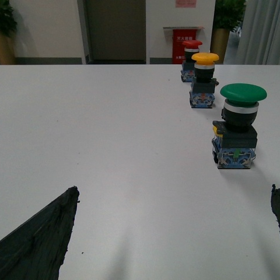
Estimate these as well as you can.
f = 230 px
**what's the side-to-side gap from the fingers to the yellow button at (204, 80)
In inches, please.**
About 2.7 inches to the right, I think.

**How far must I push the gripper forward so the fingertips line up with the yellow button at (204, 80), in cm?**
That'd be 26.4 centimeters.

